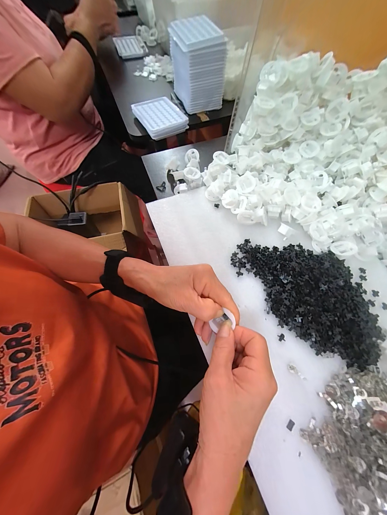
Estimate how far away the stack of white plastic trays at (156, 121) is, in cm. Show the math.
Opposite edges: (131, 105), (188, 127)
True size: about 15.2 cm
Size in pixels = sqrt((188 - 131)^2 + (127 - 105)^2) = 61 px
Focal length: about 180 px
Distance = focal length * true size / size in pixels = 180 * 15.2 / 61 = 44.9 cm
